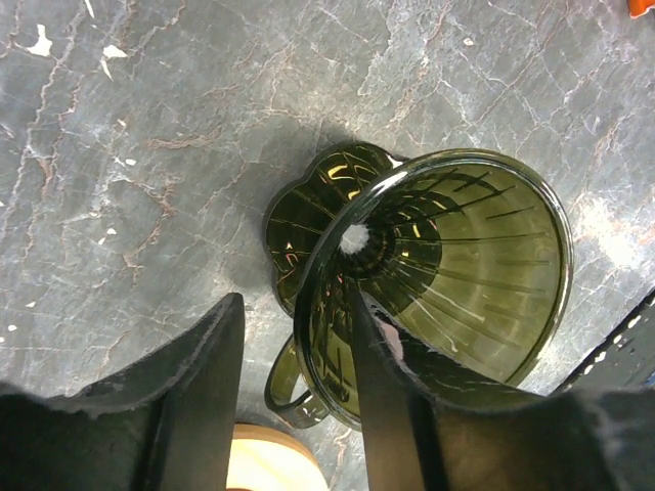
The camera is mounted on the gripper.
Say the depth of the point at x=625, y=299. Answer in cm.
30.9cm

Can you tell how far the point at x=284, y=80 is from the camera (cm)?
19.1cm

In this picture, how far from the camera is the point at x=424, y=347 (cm)?
9.7cm

Tell me how far into the scene the point at x=49, y=169 sits, measured from the camera. Answer in cm.
17.0cm

